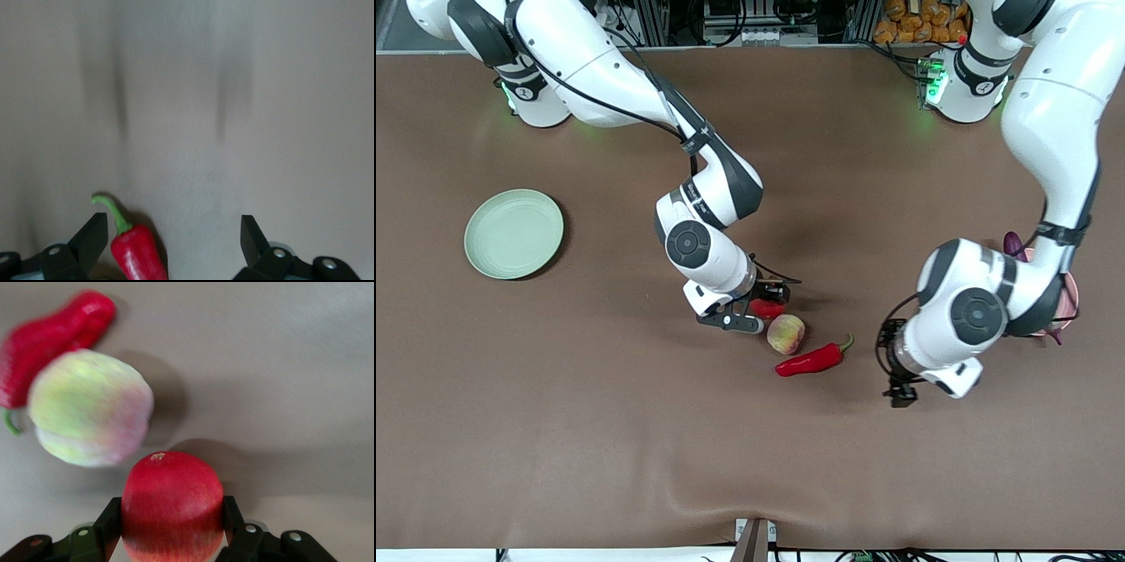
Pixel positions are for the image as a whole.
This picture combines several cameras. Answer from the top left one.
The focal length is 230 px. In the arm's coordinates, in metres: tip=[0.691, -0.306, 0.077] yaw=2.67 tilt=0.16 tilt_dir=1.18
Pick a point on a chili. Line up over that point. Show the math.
Chili: at (137, 257)
Spot straight below the gripper: (177, 184)
Error right in the image ≈ -0.042 m
Error up in the image ≈ -0.067 m
Image right, in the arm's axes = (cos(yaw), sin(yaw)) = (cos(2.67), sin(2.67)) = (-0.891, 0.454)
Image up, in the arm's axes = (-sin(yaw), cos(yaw)) = (-0.454, -0.891)
Move = error right * image right + error up * image up = -0.042 * (-0.891, 0.454) + (-0.067) * (-0.454, -0.891) = (0.068, 0.041) m
Goal = tip + move = (0.691, -0.306) + (0.068, 0.041) = (0.759, -0.265) m
Distance to move = sqrt(0.068^2 + 0.041^2) = 0.079 m
Already lined up (within 0.02 m)? 0.079 >= 0.02, so no
